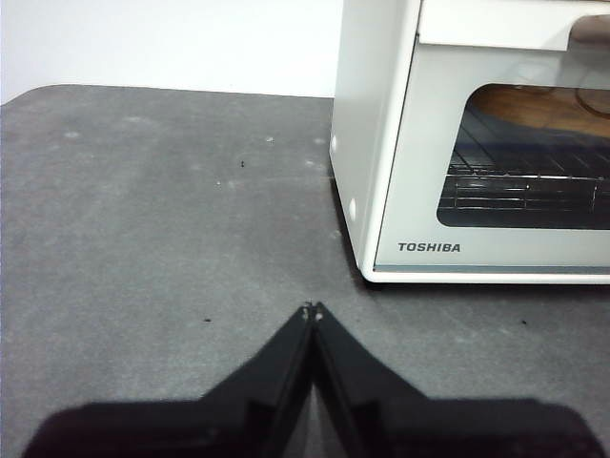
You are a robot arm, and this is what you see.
The TCP must translate sideways to align with the cream-white toaster oven at <420, 147>, by 2 in right.
The fingertips would draw even with the cream-white toaster oven at <420, 147> after a forward move of 5 in.
Measured in the wrist cam image, the cream-white toaster oven at <420, 147>'s vertical distance from the end effector's aim line is 1 in up.
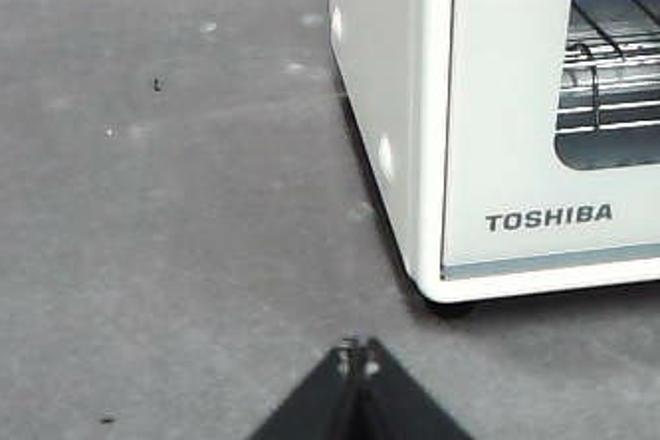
The TCP must translate sideways to align with the cream-white toaster oven at <538, 28>, by 2 in right.
The fingertips would draw even with the cream-white toaster oven at <538, 28> after a forward move of 6 in.
Measured in the wrist cam image, the cream-white toaster oven at <538, 28>'s vertical distance from the end effector's aim line is 1 in up.
